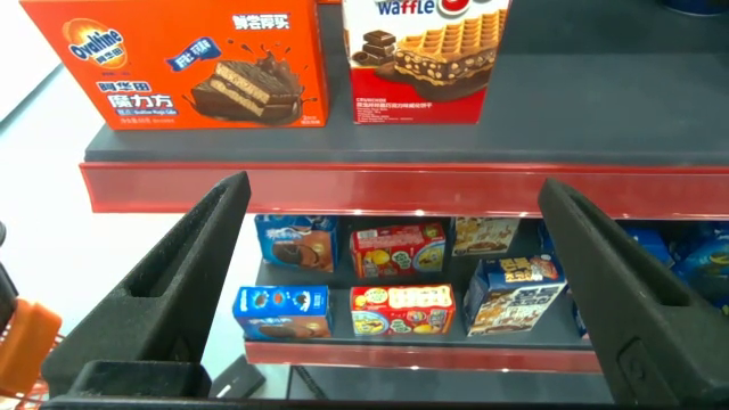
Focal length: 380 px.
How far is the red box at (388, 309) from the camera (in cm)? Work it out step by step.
Actual size ~ 14.0 cm
Edges: (352, 311), (455, 308)
Size in pixels = sqrt((455 - 352)**2 + (311 - 308)**2) = 103 px
Distance from the camera = focal length * actual size / size in pixels = 380 * 14.0 / 103 = 51.7 cm
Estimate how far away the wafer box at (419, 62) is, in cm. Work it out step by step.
Actual size ~ 9.3 cm
Edges: (350, 62), (494, 62)
Size in pixels = 494 - 350 = 144 px
Distance from the camera = focal length * actual size / size in pixels = 380 * 9.3 / 144 = 24.5 cm
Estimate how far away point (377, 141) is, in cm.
27.4
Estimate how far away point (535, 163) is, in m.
0.265
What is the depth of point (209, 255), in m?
0.098
